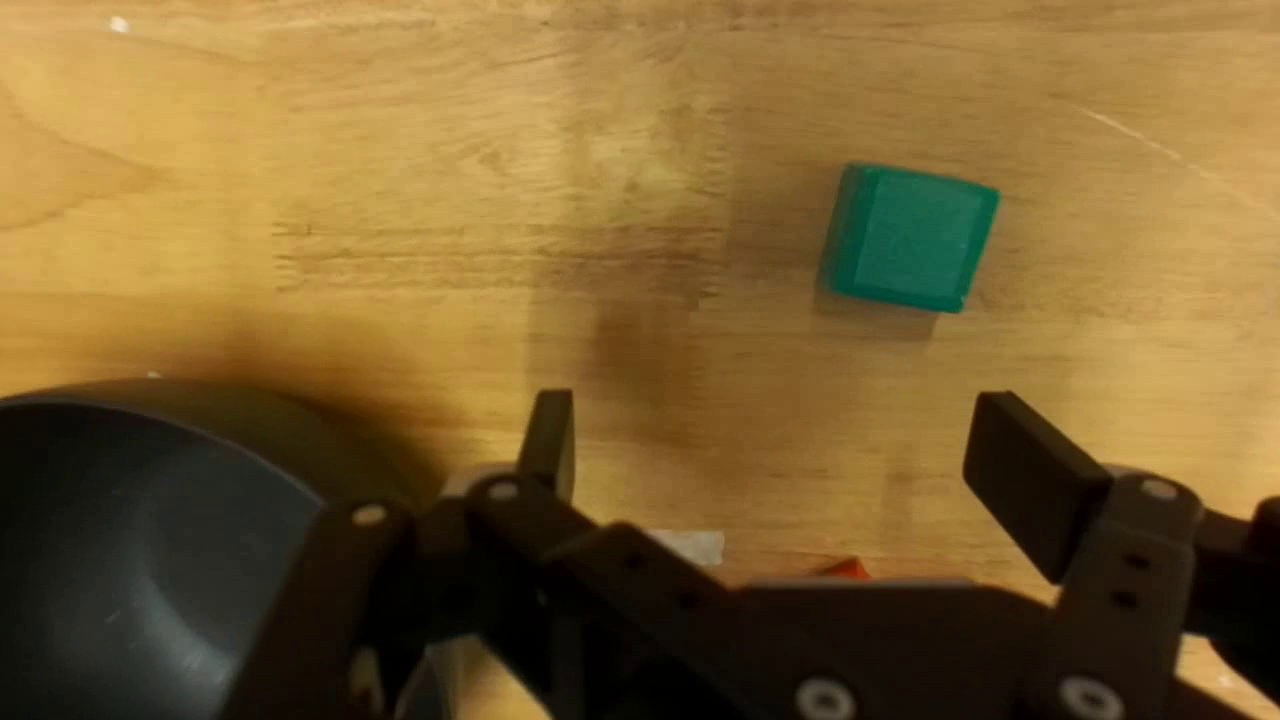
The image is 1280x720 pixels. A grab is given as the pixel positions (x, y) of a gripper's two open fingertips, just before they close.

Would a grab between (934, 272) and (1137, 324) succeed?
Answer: No

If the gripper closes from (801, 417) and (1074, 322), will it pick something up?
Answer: No

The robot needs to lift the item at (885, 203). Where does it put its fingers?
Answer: [[793, 217], [1000, 256]]

